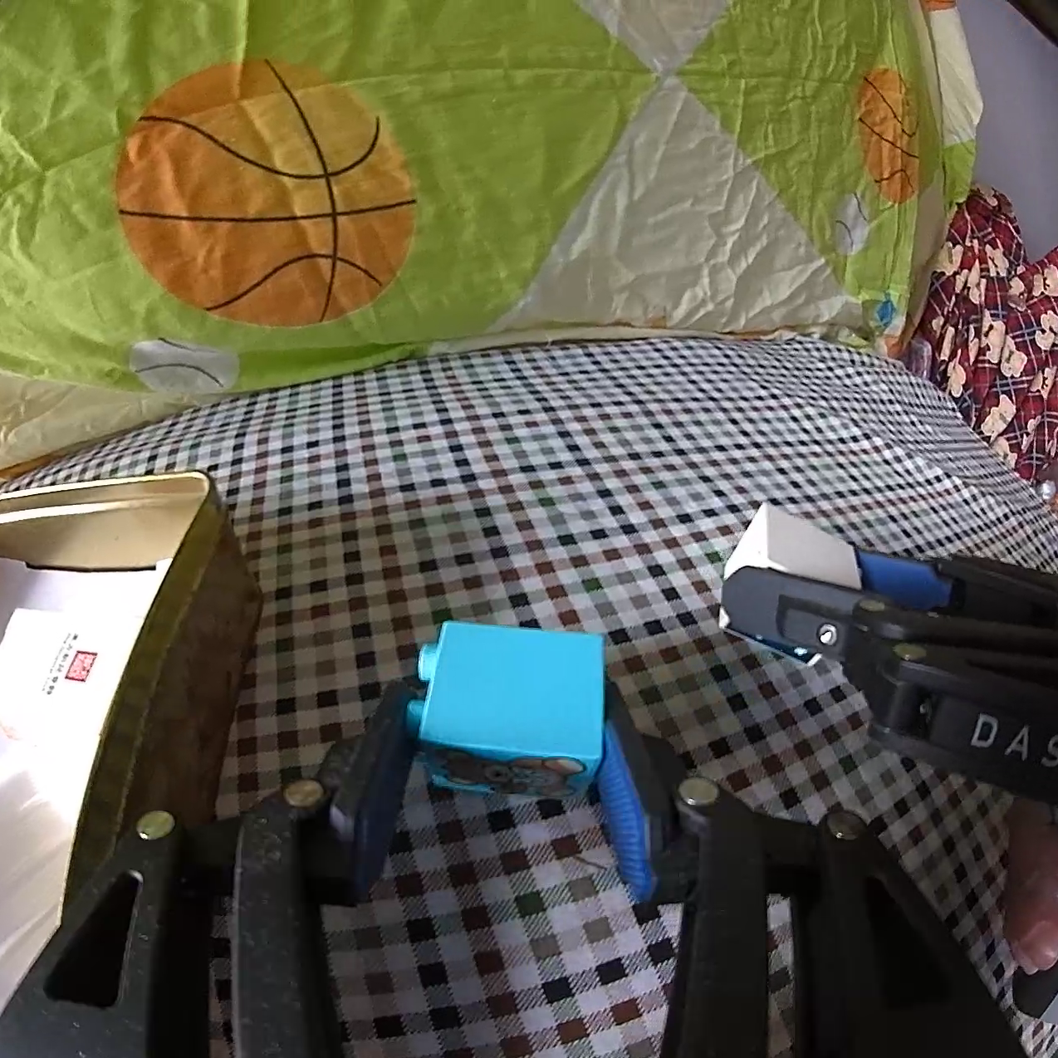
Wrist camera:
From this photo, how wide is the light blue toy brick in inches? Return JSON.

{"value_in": 1.6}

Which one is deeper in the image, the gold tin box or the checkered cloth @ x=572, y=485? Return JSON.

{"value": "checkered cloth"}

